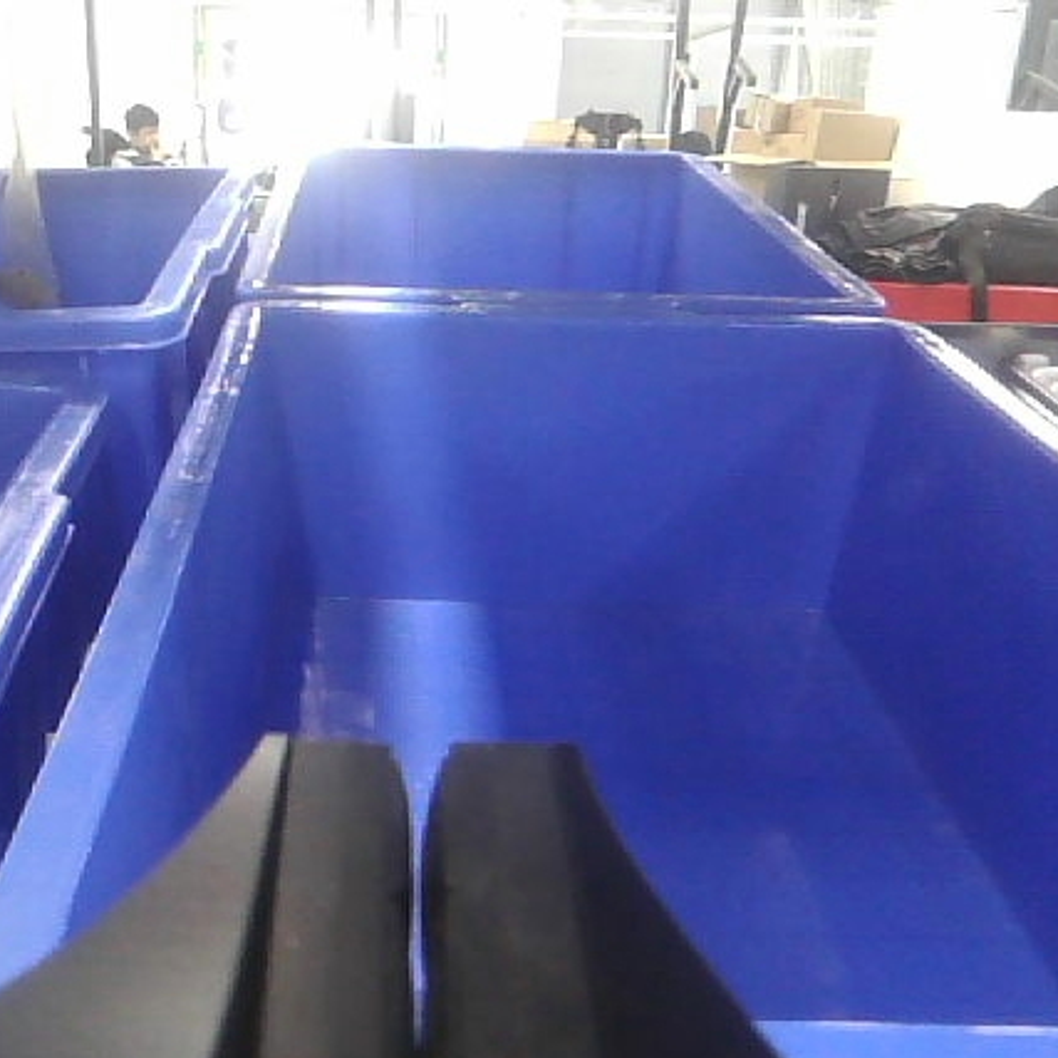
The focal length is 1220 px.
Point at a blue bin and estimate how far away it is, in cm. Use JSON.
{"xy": [395, 224], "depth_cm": 103.8}
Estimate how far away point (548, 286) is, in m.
1.052
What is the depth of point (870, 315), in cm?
63.0
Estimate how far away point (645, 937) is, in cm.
8.6
